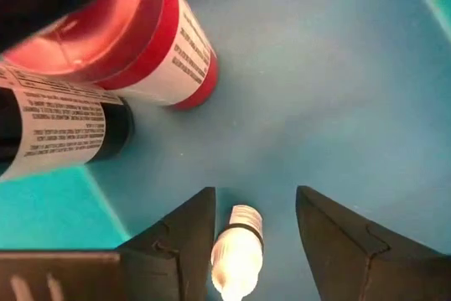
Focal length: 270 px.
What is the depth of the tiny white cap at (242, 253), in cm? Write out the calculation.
Actual size ~ 1.6 cm
Opposite edges: (212, 253), (261, 253)
Size in the image = 261 - 212 = 49 px
Distance = focal length * actual size / size in the image = 270 * 1.6 / 49 = 8.8 cm
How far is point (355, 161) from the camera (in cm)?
11.9
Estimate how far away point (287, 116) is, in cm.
12.0
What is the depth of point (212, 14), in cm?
12.0
